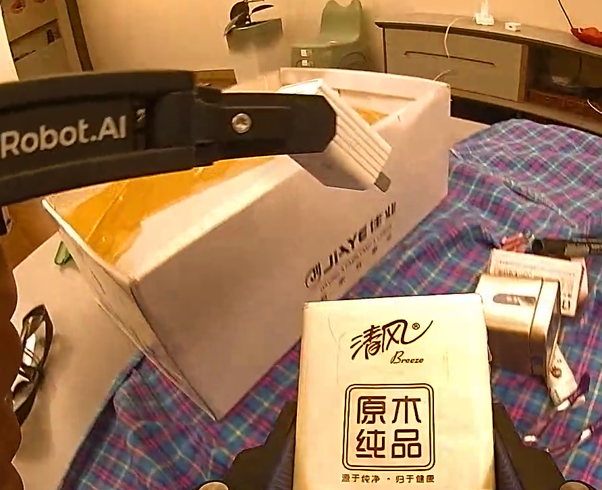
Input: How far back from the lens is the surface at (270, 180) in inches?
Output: 8.9
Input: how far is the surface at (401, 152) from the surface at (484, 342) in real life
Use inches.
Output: 8.9
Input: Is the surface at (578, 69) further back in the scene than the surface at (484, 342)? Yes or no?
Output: Yes
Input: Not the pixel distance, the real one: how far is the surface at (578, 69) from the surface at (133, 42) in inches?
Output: 150.6
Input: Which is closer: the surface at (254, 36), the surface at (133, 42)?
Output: surface at (254, 36)
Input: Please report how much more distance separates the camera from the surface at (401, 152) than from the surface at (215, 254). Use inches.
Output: 3.7
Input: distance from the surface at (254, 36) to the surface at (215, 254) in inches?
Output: 88.9
